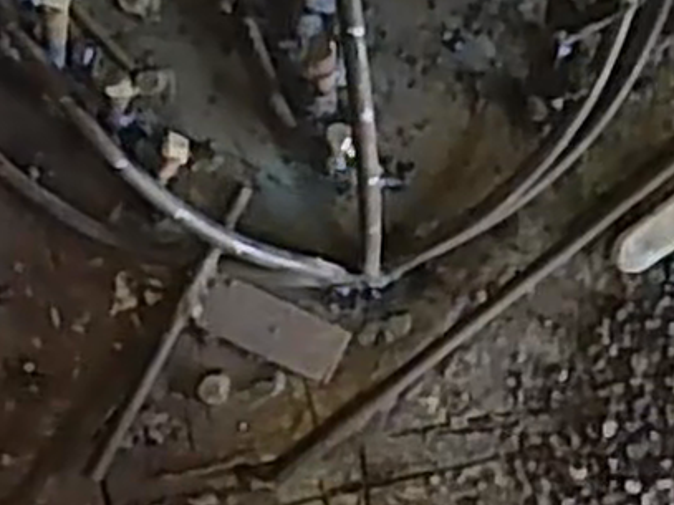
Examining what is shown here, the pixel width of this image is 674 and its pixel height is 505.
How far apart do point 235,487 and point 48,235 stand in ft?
0.279

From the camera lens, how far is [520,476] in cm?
35.6

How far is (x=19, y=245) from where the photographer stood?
33.7 cm

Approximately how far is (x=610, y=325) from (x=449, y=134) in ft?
0.234

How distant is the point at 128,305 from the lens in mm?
342

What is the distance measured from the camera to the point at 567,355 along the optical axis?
1.174 ft

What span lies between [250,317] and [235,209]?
1.15 inches

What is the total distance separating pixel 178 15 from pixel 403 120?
6.7cm

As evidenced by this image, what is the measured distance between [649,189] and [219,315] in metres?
0.127

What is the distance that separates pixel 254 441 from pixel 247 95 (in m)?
0.094

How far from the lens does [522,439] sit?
1.170ft

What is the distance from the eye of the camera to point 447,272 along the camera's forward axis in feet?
1.158

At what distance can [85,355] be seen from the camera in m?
0.342

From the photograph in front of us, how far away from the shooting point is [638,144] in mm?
357

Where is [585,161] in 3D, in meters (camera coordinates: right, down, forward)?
(0.070, -0.026, 0.354)

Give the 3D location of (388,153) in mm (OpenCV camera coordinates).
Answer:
(14, -27, 348)

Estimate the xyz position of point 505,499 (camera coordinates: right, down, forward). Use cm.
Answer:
(4.8, 7.0, 35.7)

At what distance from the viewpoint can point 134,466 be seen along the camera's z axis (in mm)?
345
